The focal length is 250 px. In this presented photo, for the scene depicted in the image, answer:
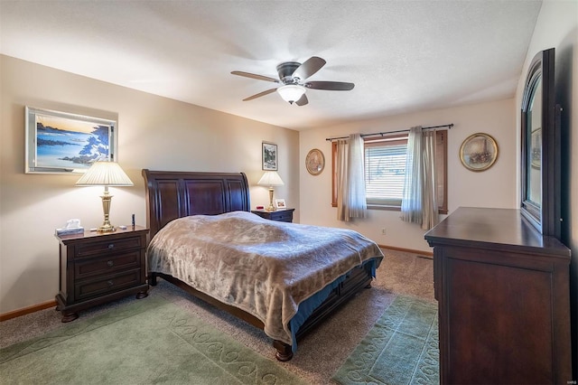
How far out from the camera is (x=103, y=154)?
3.06 meters

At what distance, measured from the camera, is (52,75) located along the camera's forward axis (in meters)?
2.73

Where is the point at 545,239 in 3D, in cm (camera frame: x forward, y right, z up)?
(105, 106, -20)

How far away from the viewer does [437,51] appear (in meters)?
2.40

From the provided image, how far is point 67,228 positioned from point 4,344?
1028 mm

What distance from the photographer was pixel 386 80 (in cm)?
310

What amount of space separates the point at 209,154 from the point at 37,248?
7.78 ft

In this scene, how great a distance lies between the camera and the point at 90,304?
99.3 inches

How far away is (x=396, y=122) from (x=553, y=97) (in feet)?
12.3

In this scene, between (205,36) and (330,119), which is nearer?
(205,36)

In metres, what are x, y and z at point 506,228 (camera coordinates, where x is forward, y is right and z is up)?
(1.37, 1.17, -0.19)

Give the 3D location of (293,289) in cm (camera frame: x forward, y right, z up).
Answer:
(185, 4, -71)

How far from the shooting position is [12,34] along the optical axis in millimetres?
2137

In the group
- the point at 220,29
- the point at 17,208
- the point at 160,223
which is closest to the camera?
the point at 220,29

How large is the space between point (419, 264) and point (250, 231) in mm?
2803

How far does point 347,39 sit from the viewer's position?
2.19 meters

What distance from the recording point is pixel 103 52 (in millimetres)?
2422

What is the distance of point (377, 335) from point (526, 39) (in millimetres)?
2847

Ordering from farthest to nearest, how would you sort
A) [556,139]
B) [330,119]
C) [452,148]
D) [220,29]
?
1. [330,119]
2. [452,148]
3. [220,29]
4. [556,139]

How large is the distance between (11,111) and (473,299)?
13.0 ft

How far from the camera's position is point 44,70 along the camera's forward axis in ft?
8.77

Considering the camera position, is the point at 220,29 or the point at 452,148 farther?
the point at 452,148

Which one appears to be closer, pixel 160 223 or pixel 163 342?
pixel 163 342
